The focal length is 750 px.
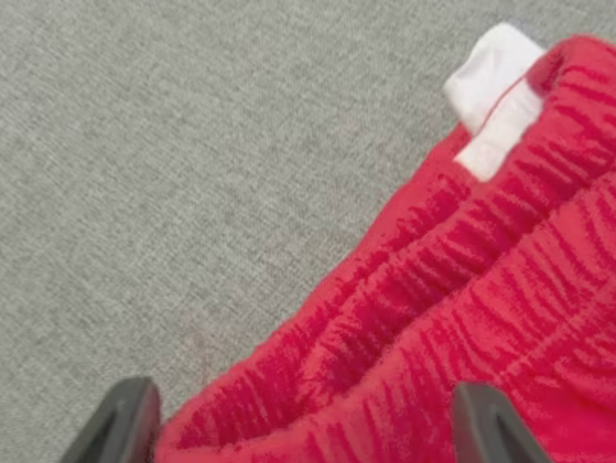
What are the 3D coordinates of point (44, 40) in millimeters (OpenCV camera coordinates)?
(-82, -59, 240)

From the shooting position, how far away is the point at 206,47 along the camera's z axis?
0.722ft

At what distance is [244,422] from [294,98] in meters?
0.10

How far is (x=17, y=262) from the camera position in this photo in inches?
7.75

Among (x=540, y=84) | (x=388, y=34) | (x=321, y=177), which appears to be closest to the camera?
(x=540, y=84)

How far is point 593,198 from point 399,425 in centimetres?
4.6

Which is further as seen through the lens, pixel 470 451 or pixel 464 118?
pixel 464 118

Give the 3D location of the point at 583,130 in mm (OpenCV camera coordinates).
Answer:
(44, -16, 125)

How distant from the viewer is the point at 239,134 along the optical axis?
7.84 inches

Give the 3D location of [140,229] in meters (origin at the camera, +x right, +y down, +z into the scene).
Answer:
(-0.043, 0.000, 0.192)

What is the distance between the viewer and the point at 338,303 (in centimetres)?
13.3

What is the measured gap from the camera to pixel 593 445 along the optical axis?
0.12m

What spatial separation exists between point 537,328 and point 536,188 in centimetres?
2.4

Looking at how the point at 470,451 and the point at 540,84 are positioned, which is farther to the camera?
the point at 540,84

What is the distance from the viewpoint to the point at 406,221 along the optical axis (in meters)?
0.14

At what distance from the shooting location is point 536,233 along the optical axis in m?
0.12

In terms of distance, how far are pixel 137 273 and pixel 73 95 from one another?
69mm

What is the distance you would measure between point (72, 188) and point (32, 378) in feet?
0.18

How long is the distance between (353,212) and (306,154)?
0.02m

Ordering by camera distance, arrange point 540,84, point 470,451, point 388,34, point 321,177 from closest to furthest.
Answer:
point 470,451 < point 540,84 < point 321,177 < point 388,34

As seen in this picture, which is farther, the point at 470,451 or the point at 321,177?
the point at 321,177

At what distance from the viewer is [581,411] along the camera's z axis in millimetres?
115

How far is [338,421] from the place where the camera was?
0.11 m
